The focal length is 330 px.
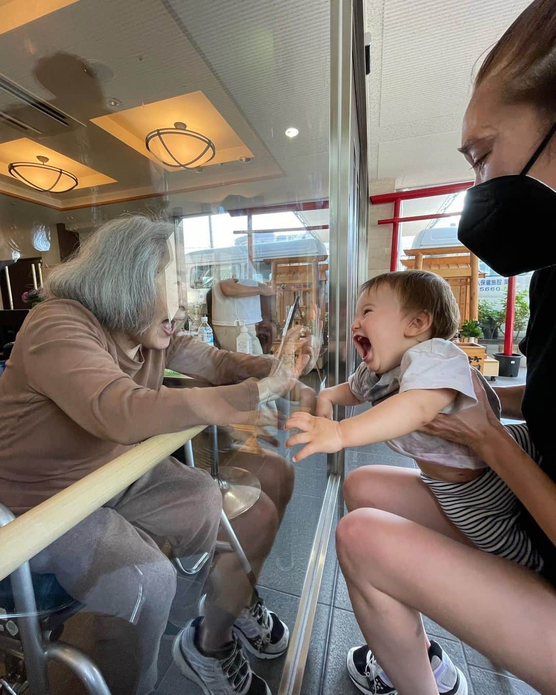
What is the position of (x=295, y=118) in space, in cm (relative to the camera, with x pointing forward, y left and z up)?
(117, -6, 80)

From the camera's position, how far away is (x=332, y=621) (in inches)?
43.9

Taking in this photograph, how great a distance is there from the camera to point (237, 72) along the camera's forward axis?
931 mm

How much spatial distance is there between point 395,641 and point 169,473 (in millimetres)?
632

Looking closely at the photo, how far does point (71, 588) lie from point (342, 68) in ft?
5.87

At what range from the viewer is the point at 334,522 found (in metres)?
1.50

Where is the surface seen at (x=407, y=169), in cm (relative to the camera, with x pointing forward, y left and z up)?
(425, -164, 226)

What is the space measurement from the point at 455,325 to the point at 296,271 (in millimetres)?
545

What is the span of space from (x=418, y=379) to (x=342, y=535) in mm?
391

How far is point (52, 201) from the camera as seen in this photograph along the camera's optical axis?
571 millimetres

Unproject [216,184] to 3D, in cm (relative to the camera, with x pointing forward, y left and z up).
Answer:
(76, 14, 37)

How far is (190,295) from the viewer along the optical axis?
2.26 feet

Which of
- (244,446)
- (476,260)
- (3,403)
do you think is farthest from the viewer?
(476,260)

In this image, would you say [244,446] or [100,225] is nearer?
[100,225]

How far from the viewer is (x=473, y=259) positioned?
4.08 m

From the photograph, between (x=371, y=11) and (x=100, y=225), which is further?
(x=371, y=11)

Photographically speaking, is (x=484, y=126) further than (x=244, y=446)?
No

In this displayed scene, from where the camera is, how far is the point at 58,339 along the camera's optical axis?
0.60m

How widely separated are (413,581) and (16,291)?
926 millimetres

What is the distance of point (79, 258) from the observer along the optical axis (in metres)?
0.65

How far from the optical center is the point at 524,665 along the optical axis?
551 mm

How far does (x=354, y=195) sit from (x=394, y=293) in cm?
148

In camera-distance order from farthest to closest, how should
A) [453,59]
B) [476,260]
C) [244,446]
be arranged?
1. [476,260]
2. [453,59]
3. [244,446]
